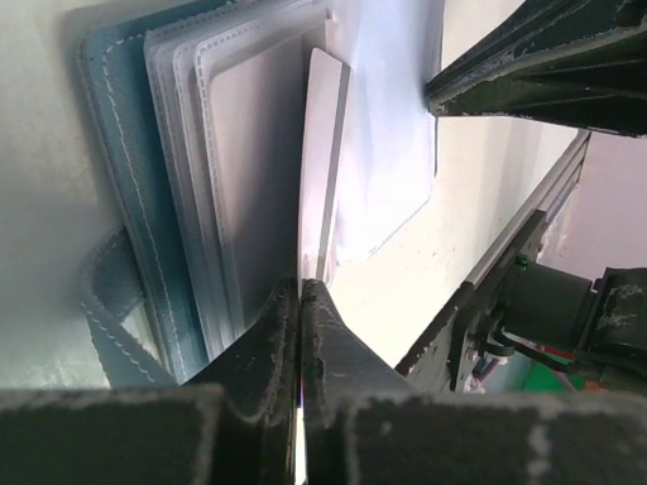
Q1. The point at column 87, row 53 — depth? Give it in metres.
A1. Roughly 0.095 m.

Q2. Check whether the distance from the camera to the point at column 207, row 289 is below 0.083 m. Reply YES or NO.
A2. NO

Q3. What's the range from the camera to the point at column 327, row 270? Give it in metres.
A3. Around 0.173 m.

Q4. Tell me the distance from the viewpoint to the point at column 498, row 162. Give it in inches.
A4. The depth is 14.3 in.

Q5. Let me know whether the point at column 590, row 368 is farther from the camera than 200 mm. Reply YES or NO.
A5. YES

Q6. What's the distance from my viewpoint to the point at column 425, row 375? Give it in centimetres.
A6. The depth is 35.6 cm.

